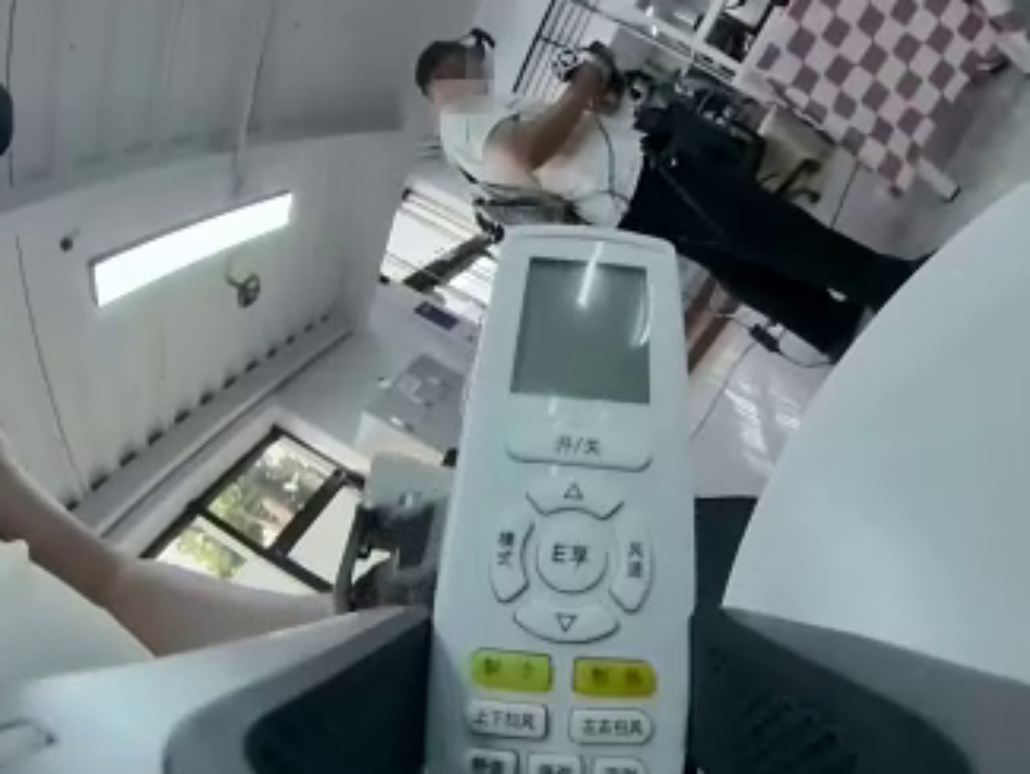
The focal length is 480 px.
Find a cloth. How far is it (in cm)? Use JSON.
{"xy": [895, 17], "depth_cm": 104.5}
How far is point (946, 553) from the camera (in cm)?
20.5
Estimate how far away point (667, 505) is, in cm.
9.7
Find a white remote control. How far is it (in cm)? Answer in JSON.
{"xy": [562, 604], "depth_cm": 8.8}
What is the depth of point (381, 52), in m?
2.818
